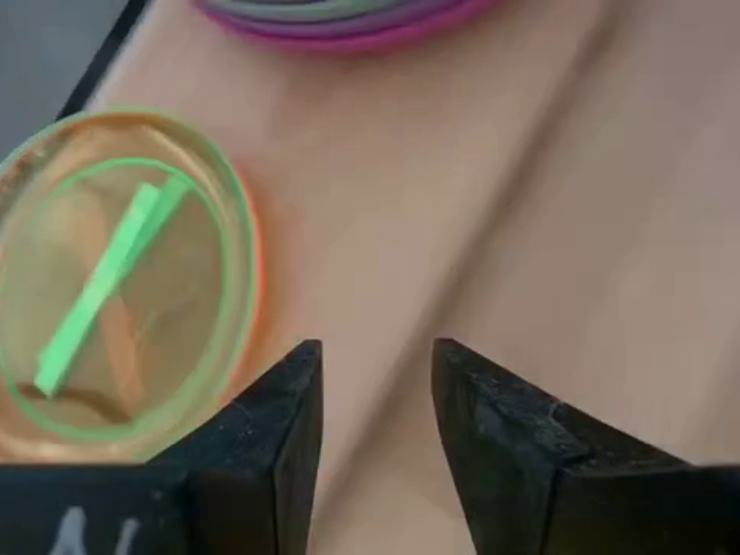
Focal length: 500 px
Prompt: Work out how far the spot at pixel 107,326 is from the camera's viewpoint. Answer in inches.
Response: 7.3 in

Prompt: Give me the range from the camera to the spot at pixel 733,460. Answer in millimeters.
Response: 183 mm

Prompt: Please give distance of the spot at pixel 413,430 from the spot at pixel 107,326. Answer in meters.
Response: 0.129 m

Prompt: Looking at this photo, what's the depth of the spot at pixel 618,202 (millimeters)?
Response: 210 mm

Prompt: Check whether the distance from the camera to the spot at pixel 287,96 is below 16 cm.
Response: no

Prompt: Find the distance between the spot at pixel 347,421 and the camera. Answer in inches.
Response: 6.7 in

